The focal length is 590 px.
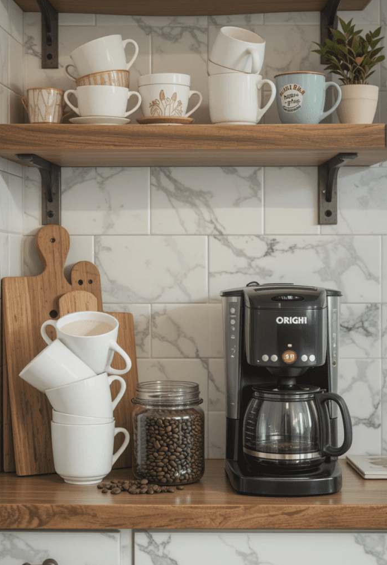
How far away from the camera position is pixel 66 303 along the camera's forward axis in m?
1.35

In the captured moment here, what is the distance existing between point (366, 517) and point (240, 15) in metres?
1.15

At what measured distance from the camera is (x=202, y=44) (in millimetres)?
1427

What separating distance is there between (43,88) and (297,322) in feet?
2.38

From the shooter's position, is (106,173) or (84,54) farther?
(106,173)

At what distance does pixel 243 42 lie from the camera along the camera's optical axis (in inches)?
45.5

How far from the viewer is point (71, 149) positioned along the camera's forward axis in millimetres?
1183

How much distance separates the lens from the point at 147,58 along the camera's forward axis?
143 cm

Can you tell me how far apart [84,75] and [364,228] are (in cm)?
75

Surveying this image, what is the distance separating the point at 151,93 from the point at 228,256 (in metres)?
0.43

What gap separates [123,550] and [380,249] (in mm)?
896

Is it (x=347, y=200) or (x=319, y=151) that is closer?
(x=319, y=151)

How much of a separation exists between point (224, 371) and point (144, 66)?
0.76 meters

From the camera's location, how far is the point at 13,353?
130cm

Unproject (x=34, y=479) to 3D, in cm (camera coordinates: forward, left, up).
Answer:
(125, 34, -42)

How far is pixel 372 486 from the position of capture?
117 cm

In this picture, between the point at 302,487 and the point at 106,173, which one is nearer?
the point at 302,487

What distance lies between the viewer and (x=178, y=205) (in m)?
1.44

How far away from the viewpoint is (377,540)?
1.07 metres

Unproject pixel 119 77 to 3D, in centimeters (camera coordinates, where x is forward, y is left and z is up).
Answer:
(122, 15, 43)

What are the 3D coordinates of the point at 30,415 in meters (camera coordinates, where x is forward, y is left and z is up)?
(1.29, 0.36, -0.29)
